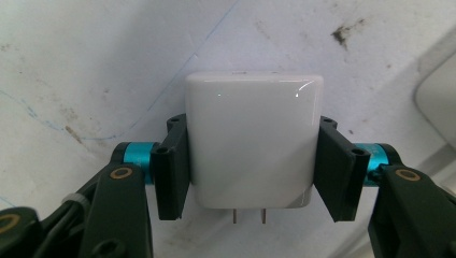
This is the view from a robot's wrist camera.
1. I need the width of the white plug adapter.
About 0.040 meters
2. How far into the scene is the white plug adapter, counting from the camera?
About 0.069 meters
